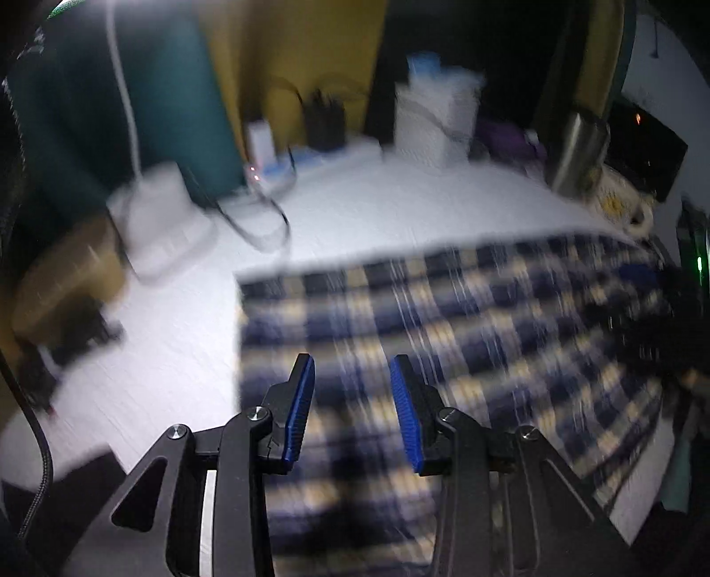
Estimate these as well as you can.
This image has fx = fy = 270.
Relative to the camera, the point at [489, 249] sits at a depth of 22 cm.
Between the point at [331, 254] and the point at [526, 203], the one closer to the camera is the point at [331, 254].
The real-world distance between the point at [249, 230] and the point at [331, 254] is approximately 10 cm.
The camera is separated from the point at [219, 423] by 14 cm.
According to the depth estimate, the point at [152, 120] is 16 cm from the camera.
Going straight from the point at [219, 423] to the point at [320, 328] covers 9 cm.
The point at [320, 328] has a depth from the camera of 18 cm.
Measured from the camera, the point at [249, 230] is 26 cm away.
